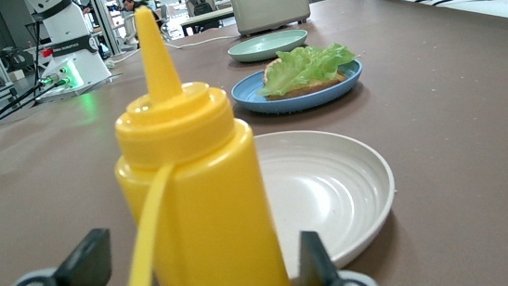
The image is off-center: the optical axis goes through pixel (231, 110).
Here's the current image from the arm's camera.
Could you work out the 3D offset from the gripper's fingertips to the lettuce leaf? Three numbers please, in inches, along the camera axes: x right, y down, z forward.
4.6, -4.9, 14.8
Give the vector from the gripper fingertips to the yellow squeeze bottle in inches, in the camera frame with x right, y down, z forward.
0.3, -0.6, -2.2
